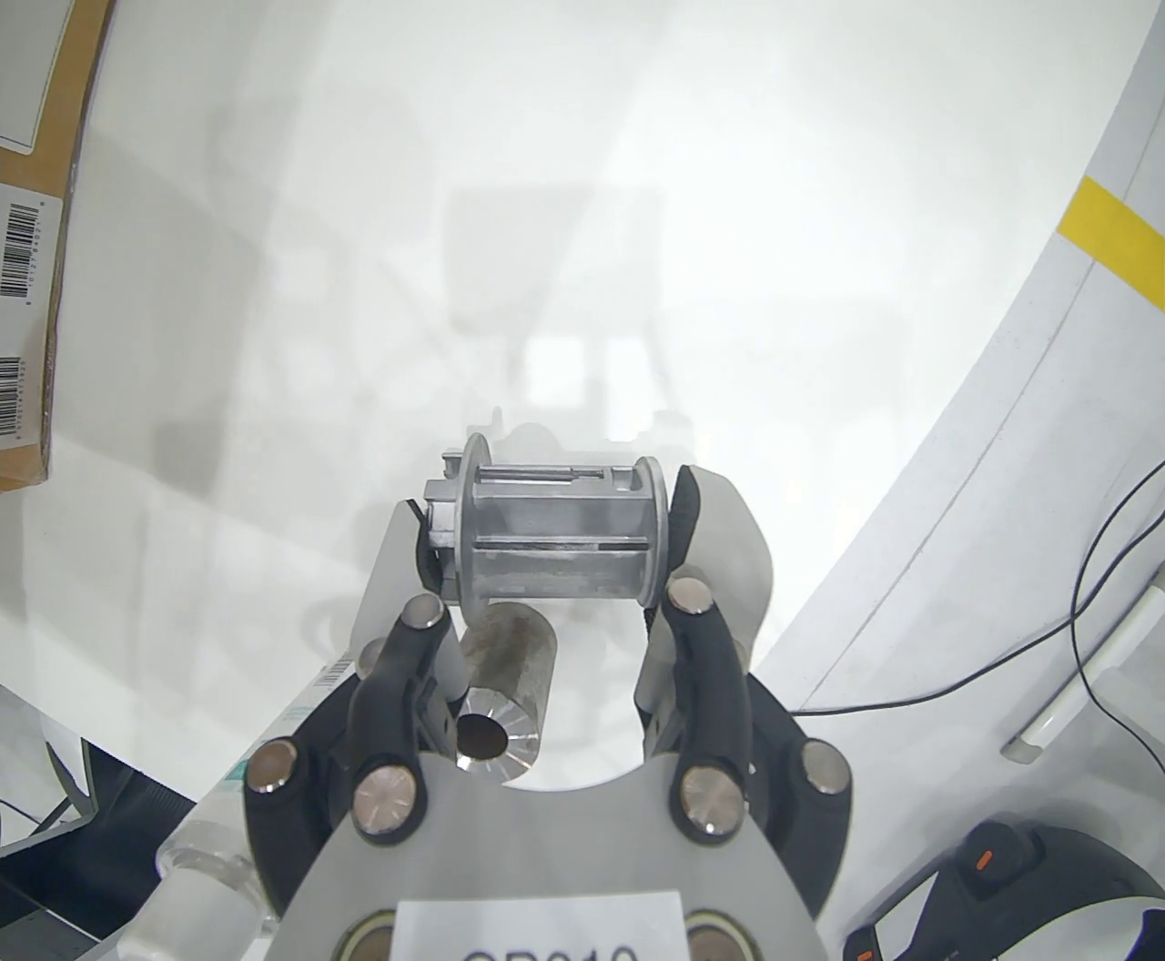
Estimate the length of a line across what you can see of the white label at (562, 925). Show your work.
Actual span ≈ 3.2 cm
Endpoints: (394, 925), (683, 925)
Span in the image = 683 − 394 = 289 px
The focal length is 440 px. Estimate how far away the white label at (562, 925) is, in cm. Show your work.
Distance = focal length × actual span ÷ span in the image = 440 × 3.2 ÷ 289 = 4.9 cm
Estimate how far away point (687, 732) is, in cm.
6.7
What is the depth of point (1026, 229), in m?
0.121
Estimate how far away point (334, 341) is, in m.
0.149
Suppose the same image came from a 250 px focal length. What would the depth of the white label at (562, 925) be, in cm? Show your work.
Distance = focal length × actual span ÷ span in the image = 250 × 3.2 ÷ 289 = 2.8 cm
